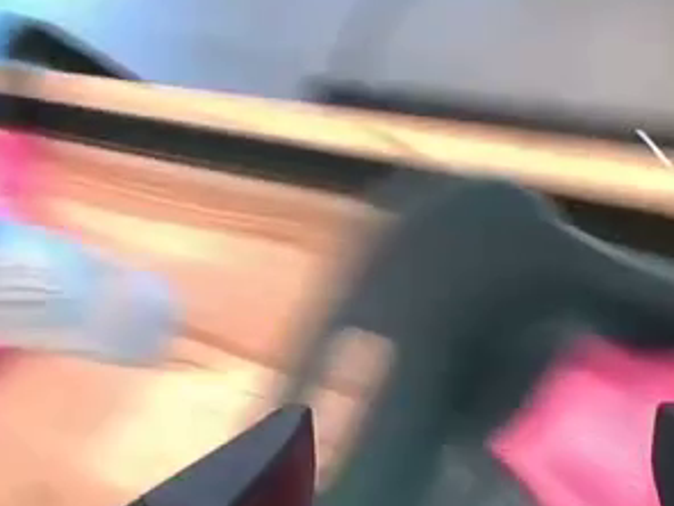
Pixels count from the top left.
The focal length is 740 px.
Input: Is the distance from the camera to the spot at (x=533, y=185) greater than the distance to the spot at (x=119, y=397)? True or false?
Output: False
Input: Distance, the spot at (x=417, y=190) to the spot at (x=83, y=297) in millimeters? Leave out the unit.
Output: 216
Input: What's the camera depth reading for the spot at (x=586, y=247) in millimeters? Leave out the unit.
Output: 232
